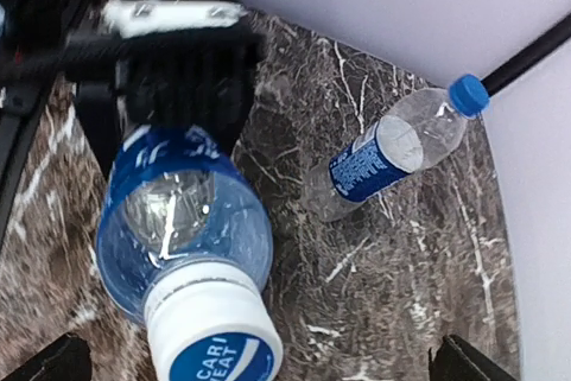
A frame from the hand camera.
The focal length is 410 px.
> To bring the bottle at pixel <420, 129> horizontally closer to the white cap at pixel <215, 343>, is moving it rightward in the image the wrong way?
yes
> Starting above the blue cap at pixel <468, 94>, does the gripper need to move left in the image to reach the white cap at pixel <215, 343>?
yes
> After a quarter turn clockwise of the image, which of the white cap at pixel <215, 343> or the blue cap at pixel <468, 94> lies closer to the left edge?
the white cap
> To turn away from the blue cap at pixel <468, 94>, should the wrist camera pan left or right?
left
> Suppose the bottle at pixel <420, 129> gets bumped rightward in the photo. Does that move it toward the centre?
no
